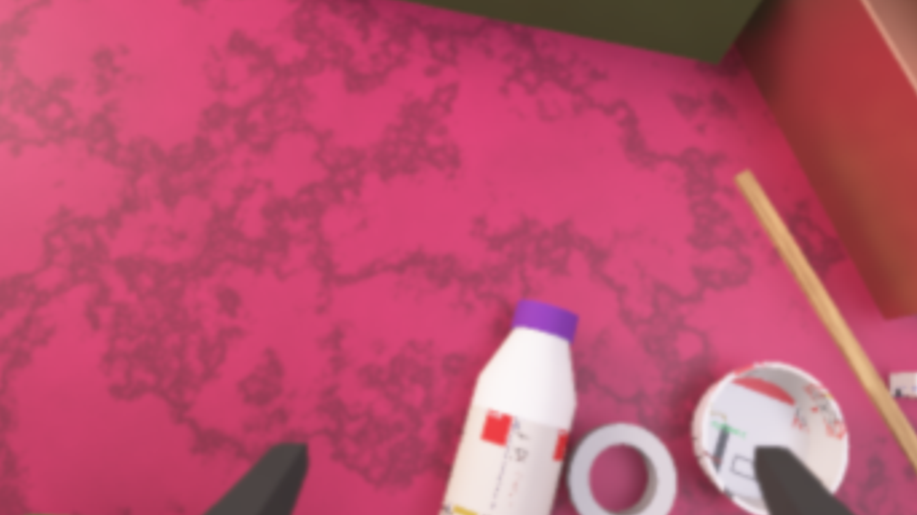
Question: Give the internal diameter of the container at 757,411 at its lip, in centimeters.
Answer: 6.4 centimetres

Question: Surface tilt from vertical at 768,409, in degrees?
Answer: 90°

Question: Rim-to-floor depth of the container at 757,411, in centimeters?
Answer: 2.8 centimetres

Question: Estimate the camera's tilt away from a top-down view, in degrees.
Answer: 12°

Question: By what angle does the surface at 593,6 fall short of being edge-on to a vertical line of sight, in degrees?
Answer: 0°

